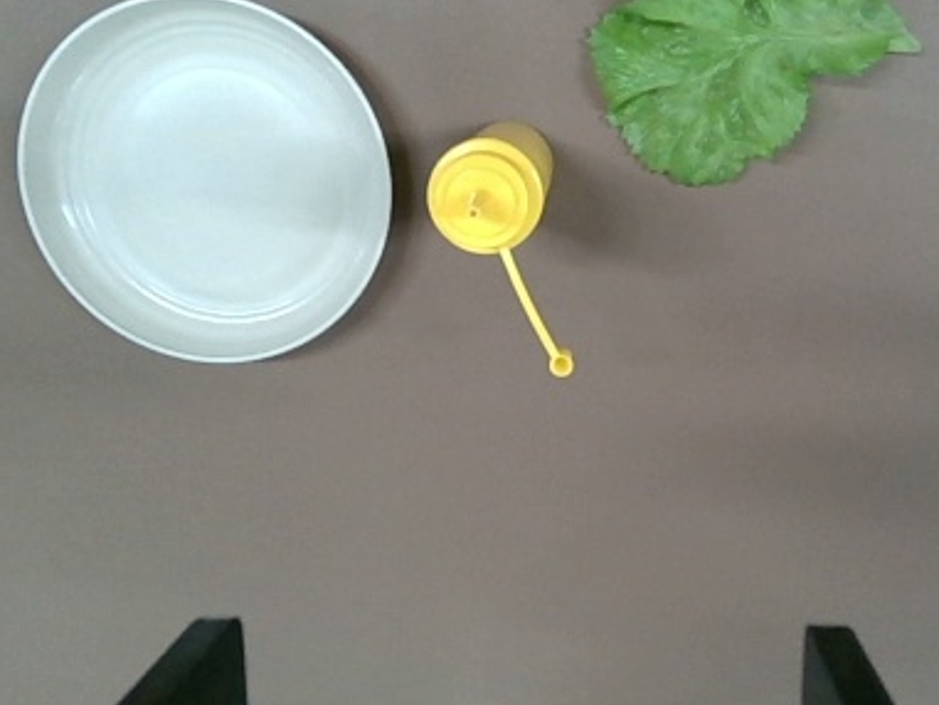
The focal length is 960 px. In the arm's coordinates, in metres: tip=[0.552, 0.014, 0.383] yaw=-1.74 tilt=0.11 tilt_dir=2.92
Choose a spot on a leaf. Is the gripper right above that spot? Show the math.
Leaf: pixel (713, 60)
Spot straight below the gripper: (573, 254)
Error right in the picture ≈ 0.076 m
Error up in the picture ≈ 0.105 m
Picture right, in the arm's axes = (cos(yaw), sin(yaw)) = (cos(-1.74), sin(-1.74)) = (-0.168, -0.986)
Picture up, in the arm's axes = (-sin(yaw), cos(yaw)) = (0.986, -0.168)
Move = error right × picture right + error up × picture up = 0.076 × (-0.168, -0.986) + 0.105 × (0.986, -0.168) = (0.091, -0.093) m
Target = tip + move = (0.552, 0.014) + (0.091, -0.093) = (0.643, -0.079) m
Distance to move = √(0.091² + (-0.093)²) = 0.130 m
Lined up (within 0.02 m)? 0.130 ≥ 0.02, so no
